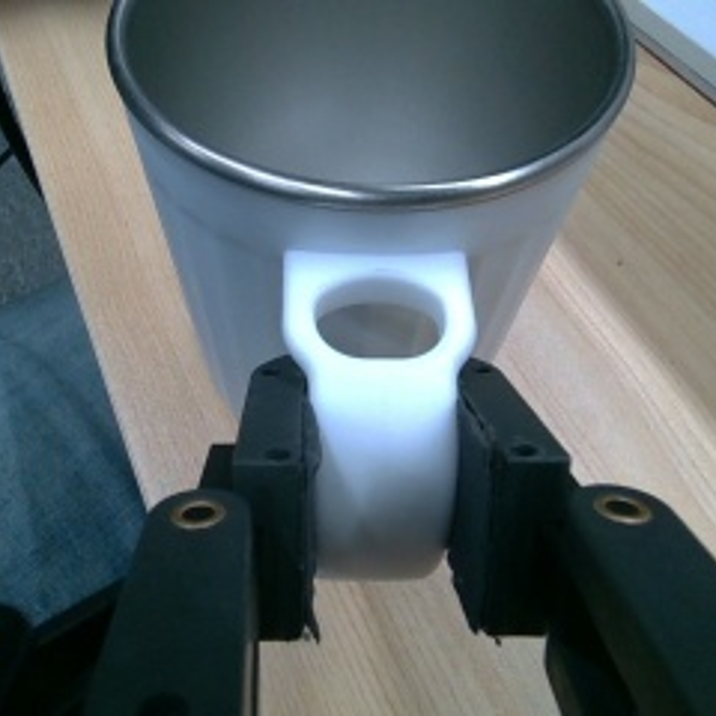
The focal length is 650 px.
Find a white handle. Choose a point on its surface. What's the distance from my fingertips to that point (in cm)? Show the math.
Where the fingertips would meet: at (366, 395), depth: about 11.2 cm
White handle: at (377, 434), depth: about 7.5 cm
Ahead = object depth - fingertip depth = 7.5 - 11.2 = -3.7 cm
Right of the fingertips: about -0.2 cm
Down from the fingertips: about 0.2 cm
Distance = sqrt(ahead^2 + right^2 + down^2) = sqrt((-3.7)^2 + (-0.2)^2 + 0.2^2) = 3.7 cm
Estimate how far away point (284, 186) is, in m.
0.075
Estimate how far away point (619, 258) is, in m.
0.212
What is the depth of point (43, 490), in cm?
26.1
